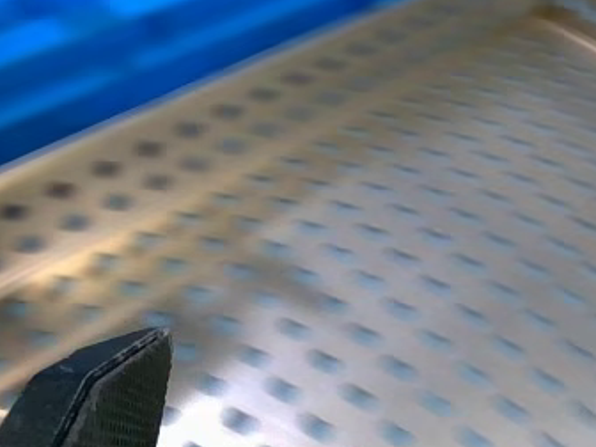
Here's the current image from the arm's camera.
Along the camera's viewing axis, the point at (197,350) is 208 millimeters out.
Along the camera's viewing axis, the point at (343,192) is 251 millimeters out.
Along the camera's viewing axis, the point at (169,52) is 237 millimeters out.
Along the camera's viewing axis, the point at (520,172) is 258 millimeters out.
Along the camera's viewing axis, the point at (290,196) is 250 millimeters out.
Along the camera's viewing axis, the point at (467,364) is 203 millimeters out.
